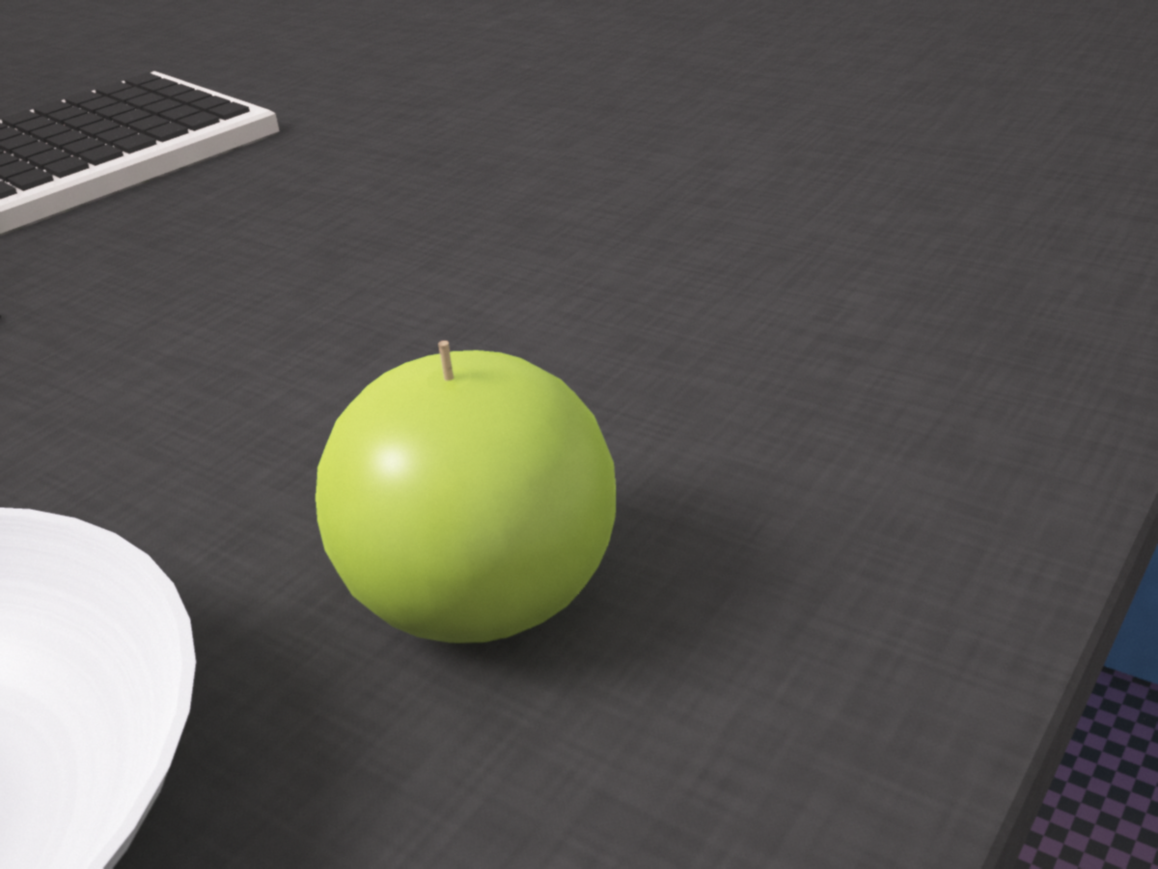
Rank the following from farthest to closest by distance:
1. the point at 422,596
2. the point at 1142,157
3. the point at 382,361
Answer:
the point at 1142,157 > the point at 382,361 > the point at 422,596

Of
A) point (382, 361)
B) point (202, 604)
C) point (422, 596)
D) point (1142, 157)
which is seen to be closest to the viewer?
point (422, 596)

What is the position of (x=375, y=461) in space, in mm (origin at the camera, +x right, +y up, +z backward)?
(-49, -6, -297)

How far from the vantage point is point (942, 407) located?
0.411 metres

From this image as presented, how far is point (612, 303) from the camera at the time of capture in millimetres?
489

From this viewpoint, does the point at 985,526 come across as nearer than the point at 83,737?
No

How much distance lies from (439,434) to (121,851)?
113 millimetres

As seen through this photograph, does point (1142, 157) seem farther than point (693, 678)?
Yes

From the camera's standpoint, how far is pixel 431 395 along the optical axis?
0.304 meters

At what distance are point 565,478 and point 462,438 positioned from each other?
0.089 ft

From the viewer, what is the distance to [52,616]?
0.331m

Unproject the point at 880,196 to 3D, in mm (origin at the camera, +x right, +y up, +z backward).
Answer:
(135, 106, -553)

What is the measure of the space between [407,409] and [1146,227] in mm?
353

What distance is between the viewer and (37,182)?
0.605 metres

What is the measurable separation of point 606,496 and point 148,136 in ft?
1.438

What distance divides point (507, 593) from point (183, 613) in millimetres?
78

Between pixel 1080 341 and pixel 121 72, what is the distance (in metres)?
0.632

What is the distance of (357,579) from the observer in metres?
0.307

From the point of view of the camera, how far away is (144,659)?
307 millimetres

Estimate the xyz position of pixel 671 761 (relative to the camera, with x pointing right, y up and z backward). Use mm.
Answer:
(22, -78, -296)

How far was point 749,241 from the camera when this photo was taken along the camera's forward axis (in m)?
0.526

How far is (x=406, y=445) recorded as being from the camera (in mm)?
296

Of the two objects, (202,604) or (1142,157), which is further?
(1142,157)
